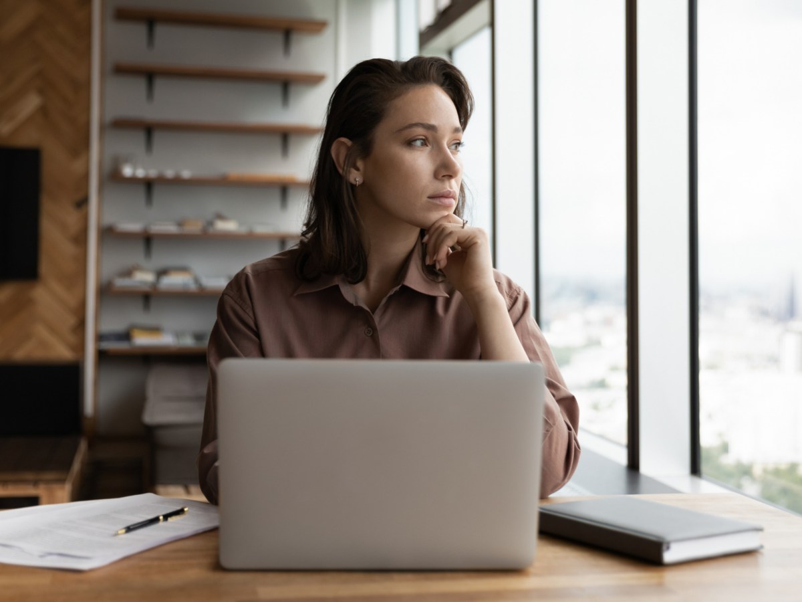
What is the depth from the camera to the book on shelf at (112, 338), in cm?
535.2
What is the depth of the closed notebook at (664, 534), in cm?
100.2
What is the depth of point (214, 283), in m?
5.418
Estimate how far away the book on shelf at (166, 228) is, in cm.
529.7
